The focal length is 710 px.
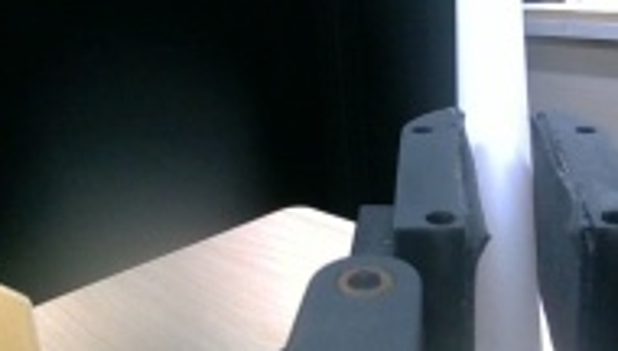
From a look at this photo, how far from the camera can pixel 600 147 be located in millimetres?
88

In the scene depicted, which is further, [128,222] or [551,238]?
[128,222]

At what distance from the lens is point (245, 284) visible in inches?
25.61

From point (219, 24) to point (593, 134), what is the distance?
1.120 m

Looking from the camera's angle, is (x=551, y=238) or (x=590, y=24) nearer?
(x=551, y=238)

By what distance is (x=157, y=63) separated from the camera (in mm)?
1133

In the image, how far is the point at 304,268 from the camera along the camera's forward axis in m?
0.668

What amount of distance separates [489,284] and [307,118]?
1.194 metres

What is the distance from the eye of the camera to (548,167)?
8.8 centimetres

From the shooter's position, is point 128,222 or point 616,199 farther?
point 128,222

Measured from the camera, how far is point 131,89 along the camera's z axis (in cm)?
112.3

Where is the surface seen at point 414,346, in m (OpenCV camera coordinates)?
(0.009, 0.015, 0.062)

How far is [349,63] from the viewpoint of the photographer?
4.150 ft

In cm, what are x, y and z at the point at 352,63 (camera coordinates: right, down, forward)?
(8.2, -20.2, 126.8)

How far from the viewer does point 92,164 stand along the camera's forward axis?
1116 mm

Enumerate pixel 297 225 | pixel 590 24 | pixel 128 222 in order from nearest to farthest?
pixel 297 225 < pixel 128 222 < pixel 590 24

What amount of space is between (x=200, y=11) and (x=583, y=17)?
3.046 feet

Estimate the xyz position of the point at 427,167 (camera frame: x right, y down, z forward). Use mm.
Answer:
(15, -1, 89)

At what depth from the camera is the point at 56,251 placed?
1.119 metres

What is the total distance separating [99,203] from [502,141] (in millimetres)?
1082

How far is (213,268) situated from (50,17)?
544 millimetres

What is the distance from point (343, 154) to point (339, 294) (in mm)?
1236

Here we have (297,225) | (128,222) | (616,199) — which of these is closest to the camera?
(616,199)
